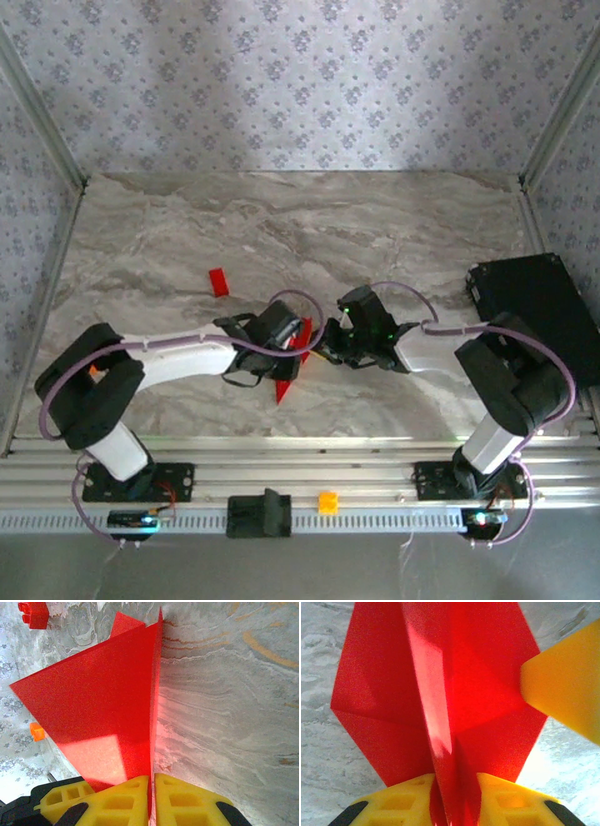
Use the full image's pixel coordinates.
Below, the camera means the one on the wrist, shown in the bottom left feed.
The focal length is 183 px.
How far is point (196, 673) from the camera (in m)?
0.088
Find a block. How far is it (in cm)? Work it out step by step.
Pixel: (33, 613)
Edges: (22, 615), (48, 615)
Apparent size = 48 - 22 = 26 px
Actual size ~ 3.0 cm
Depth = focal length * actual size / apparent size = 183 * 3.0 / 26 = 21.1 cm
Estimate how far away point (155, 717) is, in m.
0.110
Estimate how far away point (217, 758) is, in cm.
9.1
